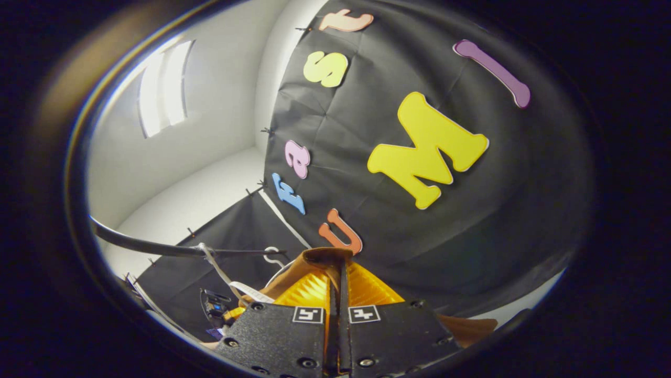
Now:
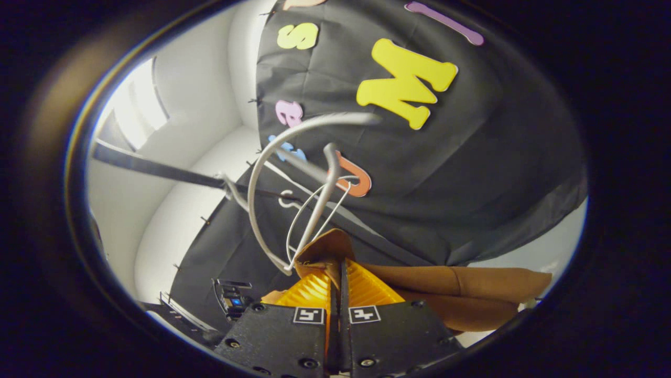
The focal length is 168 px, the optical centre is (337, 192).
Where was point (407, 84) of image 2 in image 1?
[425, 157]
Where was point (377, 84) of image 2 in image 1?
[393, 152]
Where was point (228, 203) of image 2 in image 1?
[218, 225]
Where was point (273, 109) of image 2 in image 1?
[282, 147]
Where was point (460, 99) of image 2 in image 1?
[477, 181]
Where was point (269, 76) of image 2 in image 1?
[286, 109]
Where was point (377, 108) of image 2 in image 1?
[386, 179]
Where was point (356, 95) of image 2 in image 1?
[368, 159]
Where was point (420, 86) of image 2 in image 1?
[439, 162]
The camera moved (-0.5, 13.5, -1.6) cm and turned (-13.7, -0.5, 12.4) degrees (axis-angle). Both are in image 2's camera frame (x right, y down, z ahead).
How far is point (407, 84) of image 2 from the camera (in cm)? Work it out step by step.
Same point in image 1: (425, 157)
Lens distortion: too large to triangulate
Estimated depth ≈ 42.3 cm
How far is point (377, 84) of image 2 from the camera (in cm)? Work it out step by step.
Same point in image 1: (393, 152)
Lens distortion: too large to triangulate
Estimated depth ≈ 48.0 cm
